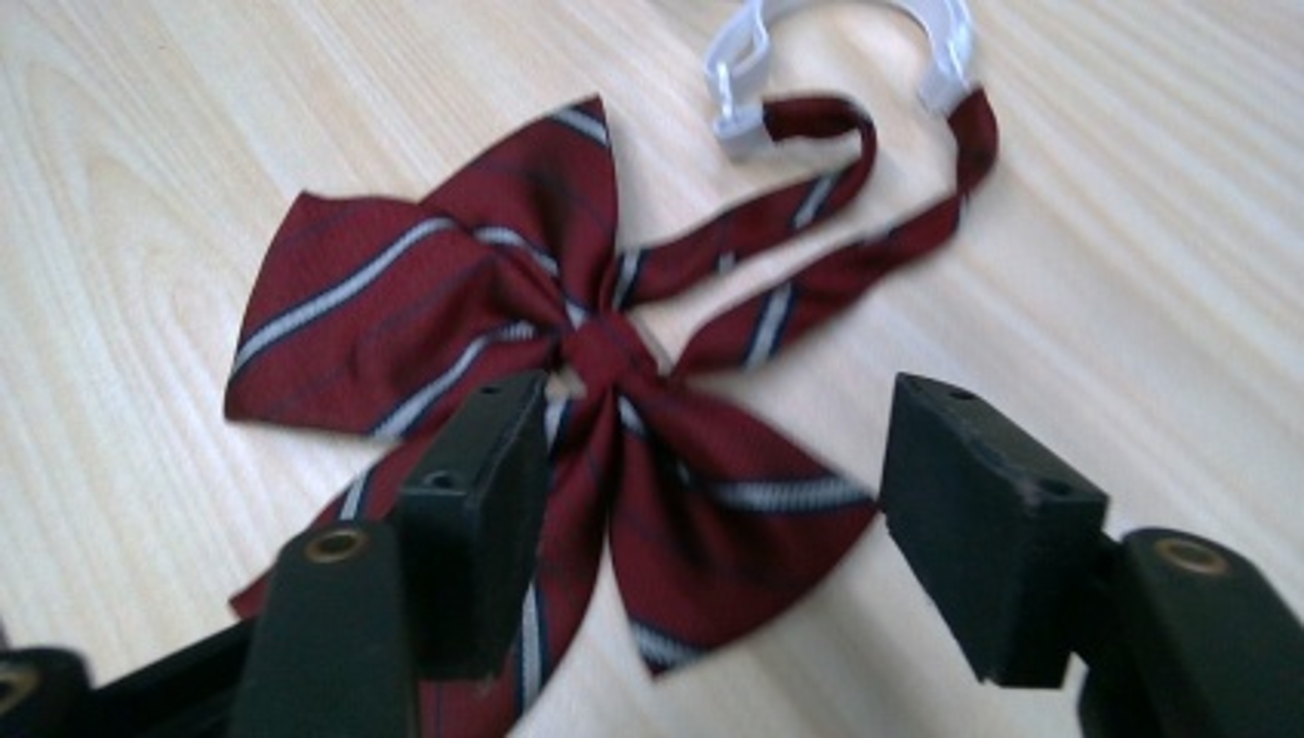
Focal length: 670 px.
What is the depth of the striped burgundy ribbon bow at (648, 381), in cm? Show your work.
True size: about 12.7 cm
Endpoints: (559, 113), (734, 638)
Size in the image = sqrt((734 - 559)^2 + (638 - 113)^2) = 553 px
Depth = focal length * true size / size in the image = 670 * 12.7 / 553 = 15.4 cm
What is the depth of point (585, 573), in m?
0.141
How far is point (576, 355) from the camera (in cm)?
14.5
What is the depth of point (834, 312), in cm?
15.1
